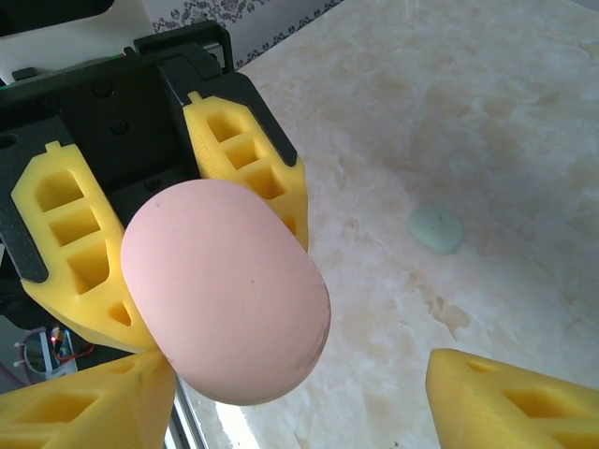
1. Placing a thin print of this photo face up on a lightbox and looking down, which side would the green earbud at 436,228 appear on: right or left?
Right
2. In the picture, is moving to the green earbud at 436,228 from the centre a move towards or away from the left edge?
Away from
